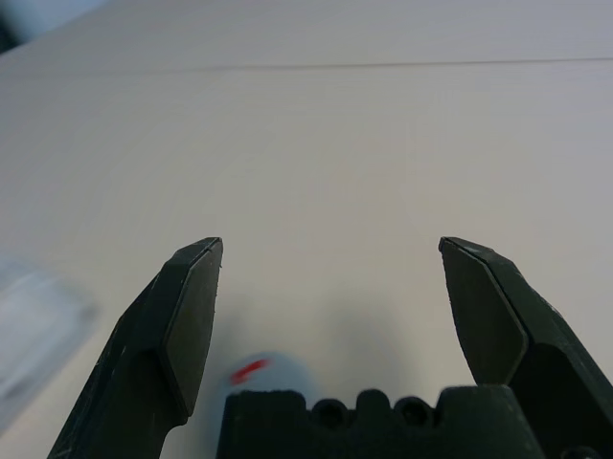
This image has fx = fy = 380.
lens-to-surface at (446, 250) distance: 12 cm
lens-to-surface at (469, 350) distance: 10 cm
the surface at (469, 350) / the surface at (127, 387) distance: 8 cm
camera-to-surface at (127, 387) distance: 7 cm
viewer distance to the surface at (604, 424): 6 cm
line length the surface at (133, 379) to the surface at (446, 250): 9 cm
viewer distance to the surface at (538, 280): 20 cm
